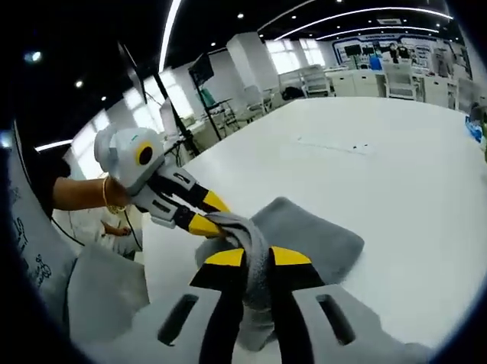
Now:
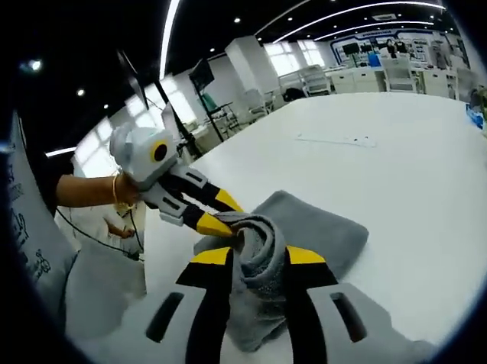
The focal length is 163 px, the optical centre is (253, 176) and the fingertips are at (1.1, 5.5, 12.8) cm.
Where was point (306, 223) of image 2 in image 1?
[306, 231]
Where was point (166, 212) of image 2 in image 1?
[156, 216]
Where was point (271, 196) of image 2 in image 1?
[272, 202]
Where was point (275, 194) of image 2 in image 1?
[276, 200]
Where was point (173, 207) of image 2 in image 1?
[164, 210]
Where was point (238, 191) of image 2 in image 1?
[236, 191]
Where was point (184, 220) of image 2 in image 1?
[176, 222]
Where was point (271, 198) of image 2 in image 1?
[272, 204]
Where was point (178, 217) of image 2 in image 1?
[169, 221]
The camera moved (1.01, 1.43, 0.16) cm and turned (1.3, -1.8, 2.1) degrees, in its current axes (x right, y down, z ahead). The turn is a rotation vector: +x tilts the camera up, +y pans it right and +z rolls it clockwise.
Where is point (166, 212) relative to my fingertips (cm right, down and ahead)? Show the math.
Same point in image 1: (156, 216)
Lens distortion: too large to triangulate
Depth ≈ 17.7 cm
Right of the camera ≈ -10.8 cm
Down from the camera ≈ 4.5 cm
From the fingertips = (right, down, depth) - fingertips = (-10.8, 4.5, 17.7) - (1.1, 5.5, 12.8) = (-11.9, -1.0, 4.9) cm
Between the fingers? no
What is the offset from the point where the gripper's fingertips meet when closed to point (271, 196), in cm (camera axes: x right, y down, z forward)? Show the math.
Same point in image 1: (272, 202)
Lens distortion: small
With the camera's turn undone = (272, 202) rotated by (-1.3, 1.8, -2.1) degrees = (278, 205)
Disparity in y = 205 - 196 = 9 px, too small to triangulate
Depth ≈ 29.7 cm
Right of the camera = (x - centre x) * depth / focal length = (271 - 253) * 29.7 / 163 = 3.3 cm
Down from the camera = (y - centre y) * depth / focal length = (196 - 176) * 29.7 / 163 = 3.6 cm
From the fingertips = (right, down, depth) - fingertips = (3.3, 3.6, 29.7) - (1.1, 5.5, 12.8) = (2.2, -1.9, 16.9) cm
Between the fingers? no
